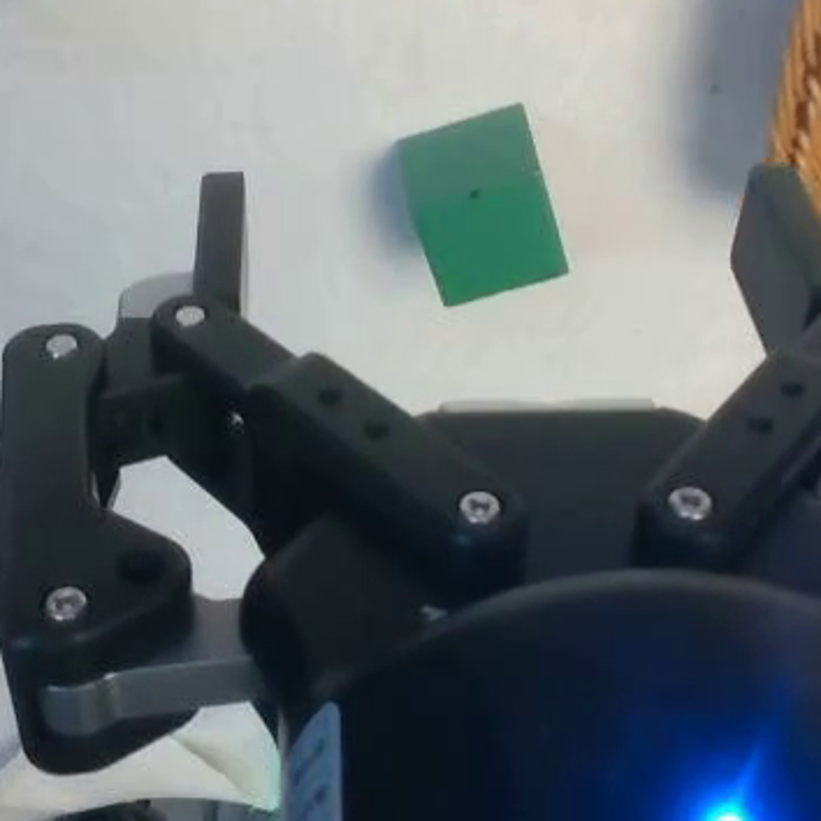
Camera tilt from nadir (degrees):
41
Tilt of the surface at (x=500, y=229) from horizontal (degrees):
0
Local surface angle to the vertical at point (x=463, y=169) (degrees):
1
